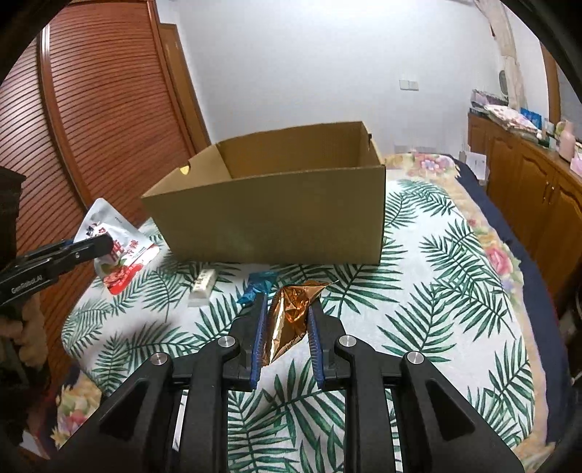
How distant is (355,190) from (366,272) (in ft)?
0.339

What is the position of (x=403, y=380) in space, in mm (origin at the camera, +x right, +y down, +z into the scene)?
(40, 47, 57)

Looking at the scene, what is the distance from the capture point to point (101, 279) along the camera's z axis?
0.158m

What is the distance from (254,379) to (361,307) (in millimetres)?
173

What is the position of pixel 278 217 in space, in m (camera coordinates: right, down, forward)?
(-0.007, -0.025, 0.233)

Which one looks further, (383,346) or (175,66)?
(175,66)

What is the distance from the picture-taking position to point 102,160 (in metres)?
0.628

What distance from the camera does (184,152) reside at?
3.615 feet

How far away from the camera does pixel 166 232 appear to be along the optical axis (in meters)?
0.299

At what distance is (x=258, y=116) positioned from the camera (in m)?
1.850

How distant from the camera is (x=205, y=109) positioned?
188.8 cm

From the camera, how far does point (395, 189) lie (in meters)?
0.375

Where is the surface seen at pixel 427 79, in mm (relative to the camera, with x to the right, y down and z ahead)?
(1203, -1355, 1218)

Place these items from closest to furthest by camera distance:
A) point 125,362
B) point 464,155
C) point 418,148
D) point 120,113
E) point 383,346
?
point 383,346 → point 125,362 → point 120,113 → point 464,155 → point 418,148

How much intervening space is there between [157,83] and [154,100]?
4.34 inches

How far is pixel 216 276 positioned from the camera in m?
0.292

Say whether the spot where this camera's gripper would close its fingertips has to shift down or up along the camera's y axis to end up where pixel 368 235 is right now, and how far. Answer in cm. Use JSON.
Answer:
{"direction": "up", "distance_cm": 4.3}

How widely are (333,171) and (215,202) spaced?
0.426ft

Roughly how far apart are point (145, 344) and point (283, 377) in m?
0.179

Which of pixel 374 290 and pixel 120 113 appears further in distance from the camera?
pixel 120 113

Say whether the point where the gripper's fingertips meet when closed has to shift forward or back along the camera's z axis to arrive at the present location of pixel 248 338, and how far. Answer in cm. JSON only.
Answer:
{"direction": "back", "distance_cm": 5.1}

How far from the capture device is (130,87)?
661mm

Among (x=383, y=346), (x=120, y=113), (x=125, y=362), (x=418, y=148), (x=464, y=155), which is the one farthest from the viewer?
(x=418, y=148)

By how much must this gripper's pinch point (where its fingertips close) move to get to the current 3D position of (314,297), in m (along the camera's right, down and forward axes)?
(0.014, -0.008, -0.019)

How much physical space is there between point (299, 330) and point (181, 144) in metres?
1.271

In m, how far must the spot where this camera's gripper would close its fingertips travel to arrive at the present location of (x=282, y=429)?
0.115
